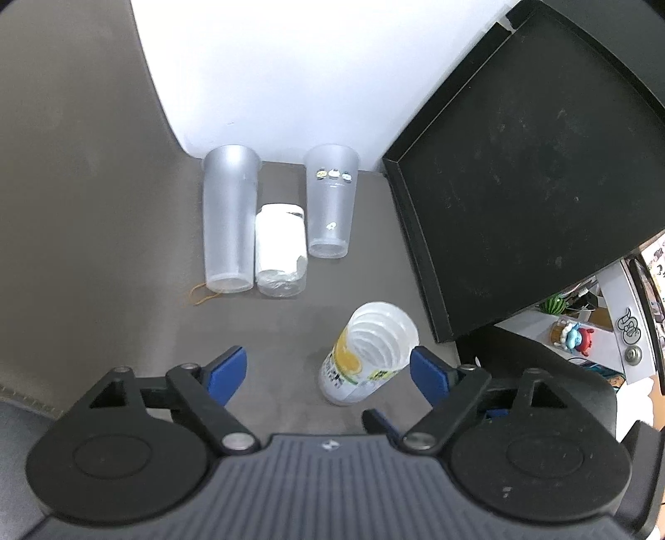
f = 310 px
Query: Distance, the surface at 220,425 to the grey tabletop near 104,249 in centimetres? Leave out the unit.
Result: 26.3
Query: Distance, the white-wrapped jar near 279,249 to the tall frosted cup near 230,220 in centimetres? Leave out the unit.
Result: 6.9
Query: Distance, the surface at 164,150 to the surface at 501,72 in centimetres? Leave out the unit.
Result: 49.6
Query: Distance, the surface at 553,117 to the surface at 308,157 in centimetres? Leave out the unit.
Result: 34.2
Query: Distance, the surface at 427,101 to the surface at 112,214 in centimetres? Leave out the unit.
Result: 46.7
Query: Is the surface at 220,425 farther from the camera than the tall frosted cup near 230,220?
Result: no
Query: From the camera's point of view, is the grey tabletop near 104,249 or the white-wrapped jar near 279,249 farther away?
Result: white-wrapped jar
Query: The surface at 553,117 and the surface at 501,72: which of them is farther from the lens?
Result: surface at 501,72
